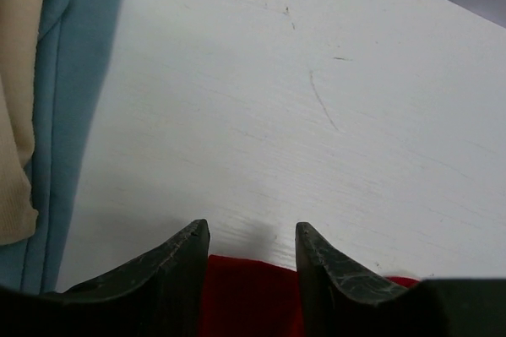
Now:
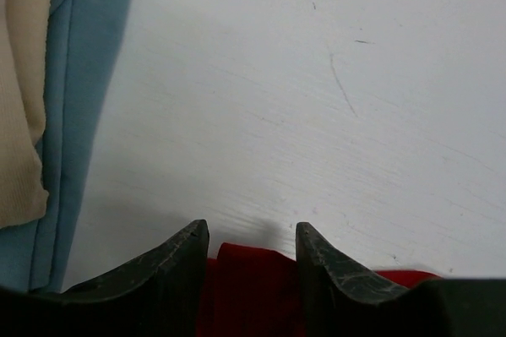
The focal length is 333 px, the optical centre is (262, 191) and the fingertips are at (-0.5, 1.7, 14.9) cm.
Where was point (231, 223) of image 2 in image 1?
[218, 236]
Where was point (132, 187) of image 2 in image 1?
[121, 204]
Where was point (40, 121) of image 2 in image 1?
[29, 142]
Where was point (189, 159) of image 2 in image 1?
[177, 175]
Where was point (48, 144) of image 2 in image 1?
[37, 165]
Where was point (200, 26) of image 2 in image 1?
[185, 47]
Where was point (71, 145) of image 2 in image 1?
[60, 165]
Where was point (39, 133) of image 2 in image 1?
[28, 154]
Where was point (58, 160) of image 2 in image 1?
[47, 180]
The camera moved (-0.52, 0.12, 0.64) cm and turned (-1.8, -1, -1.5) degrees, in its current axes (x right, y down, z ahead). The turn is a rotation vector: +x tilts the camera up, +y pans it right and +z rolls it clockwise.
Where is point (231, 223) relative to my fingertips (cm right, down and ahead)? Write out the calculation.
In image 1: (218, 236)
Lens distortion: small
With the camera's turn undone = (218, 236) rotated by (1.8, 1, 1.5) degrees = (223, 224)
Shift in x = 223 - 231 = -8 px, too small to triangulate
Depth ~ 17.2 cm
Right of the camera = (x - centre x) * depth / focal length = (231 - 262) * 17.2 / 333 = -1.6 cm
Down from the camera = (y - centre y) * depth / focal length = (223 - 191) * 17.2 / 333 = 1.7 cm
From the fingertips = (right, down, depth) - fingertips = (-1.6, 1.7, 17.2) - (-0.5, 1.7, 14.9) = (-1.1, 0.0, 2.3) cm
If I closed now, would that point be between the fingertips? maybe
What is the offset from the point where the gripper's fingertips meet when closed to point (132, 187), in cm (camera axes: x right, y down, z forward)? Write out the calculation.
In image 1: (121, 204)
Lens distortion: small
With the camera's turn undone = (121, 204) rotated by (1.8, 1, 1.5) degrees = (128, 190)
Shift in x = 128 - 132 = -4 px, too small to triangulate
Depth ~ 16.4 cm
Right of the camera = (x - centre x) * depth / focal length = (132 - 262) * 16.4 / 333 = -6.4 cm
Down from the camera = (y - centre y) * depth / focal length = (187 - 191) * 16.4 / 333 = -0.2 cm
From the fingertips = (right, down, depth) - fingertips = (-6.4, -0.2, 16.4) - (-0.5, 1.7, 14.9) = (-5.9, -1.9, 1.5) cm
If I closed now, would that point be between the fingertips? no
